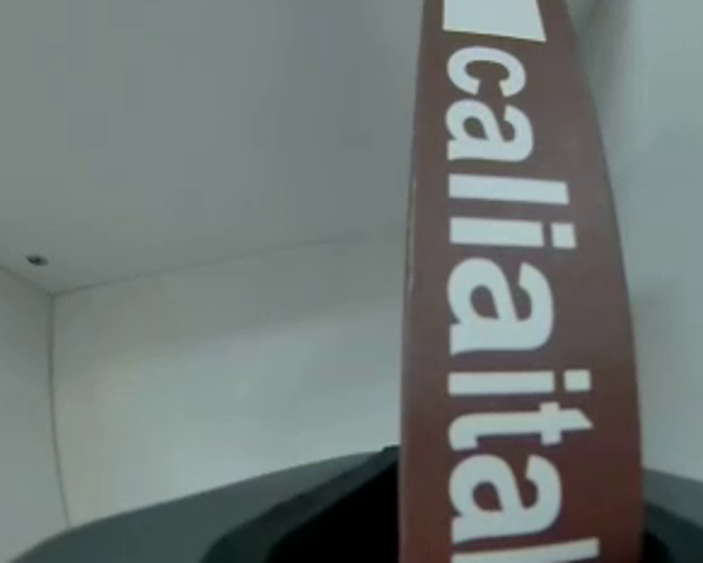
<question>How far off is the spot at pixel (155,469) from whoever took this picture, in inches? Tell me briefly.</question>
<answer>The range from the camera to the spot at pixel (155,469) is 9.8in.</answer>
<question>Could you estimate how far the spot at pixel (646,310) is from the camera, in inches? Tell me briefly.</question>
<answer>In camera coordinates, the spot at pixel (646,310) has a depth of 5.1in.</answer>
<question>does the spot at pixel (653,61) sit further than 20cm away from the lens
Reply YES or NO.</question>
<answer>NO</answer>
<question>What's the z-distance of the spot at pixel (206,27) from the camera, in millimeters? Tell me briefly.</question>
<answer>From where the picture was taken, the spot at pixel (206,27) is about 125mm away.</answer>
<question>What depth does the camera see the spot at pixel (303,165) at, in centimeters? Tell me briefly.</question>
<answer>The camera sees the spot at pixel (303,165) at a depth of 20.9cm.</answer>
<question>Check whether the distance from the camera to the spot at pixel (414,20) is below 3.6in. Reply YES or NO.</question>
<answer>NO</answer>
